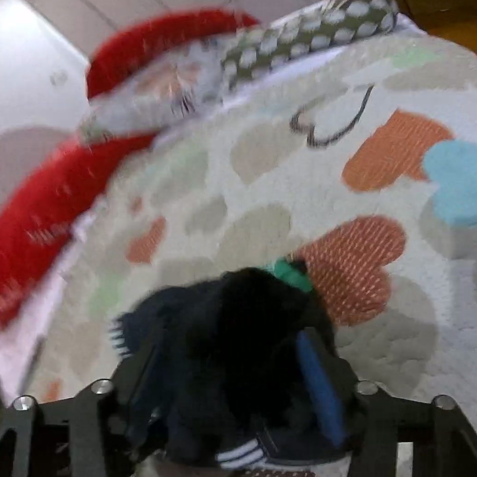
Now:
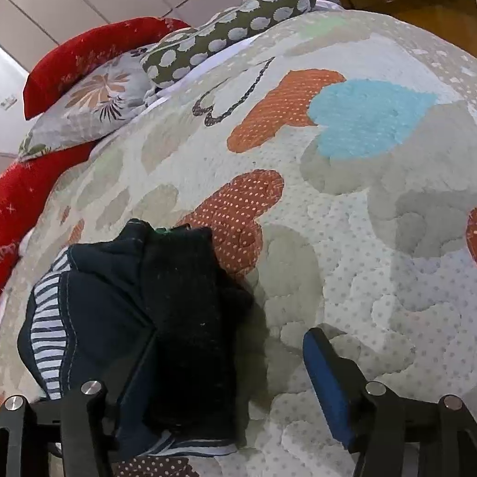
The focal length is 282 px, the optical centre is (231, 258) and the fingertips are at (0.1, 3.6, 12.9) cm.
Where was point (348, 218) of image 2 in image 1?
[458, 283]
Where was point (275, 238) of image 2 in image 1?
[401, 288]
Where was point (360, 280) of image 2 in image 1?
[463, 334]
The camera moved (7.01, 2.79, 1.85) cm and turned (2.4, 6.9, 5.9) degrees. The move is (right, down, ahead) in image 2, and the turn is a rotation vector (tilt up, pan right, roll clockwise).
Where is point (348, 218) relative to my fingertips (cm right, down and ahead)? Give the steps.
Match in image 1: (458, 283)
Lens distortion: too large to triangulate
Depth: about 13.5 cm
Right of the camera: about 6.0 cm
Down from the camera: about -2.0 cm
Offset = (right, down, depth) - fingertips = (6.0, -2.0, 13.5) - (0.1, 3.6, 12.9) = (5.9, -5.6, 0.6) cm
Between the fingers? no
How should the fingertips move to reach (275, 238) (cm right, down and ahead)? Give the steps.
Match in image 1: (401, 288)
Lens distortion: too large to triangulate
Depth: about 15.6 cm
Right of the camera = (x - centre x) * depth / focal length = (275 - 231) * 15.6 / 282 = 2.4 cm
Down from the camera = (y - centre y) * depth / focal length = (238 - 258) * 15.6 / 282 = -1.1 cm
Offset = (right, down, depth) - fingertips = (2.4, -1.1, 15.6) - (0.1, 3.6, 12.9) = (2.3, -4.7, 2.7) cm
Between the fingers? no
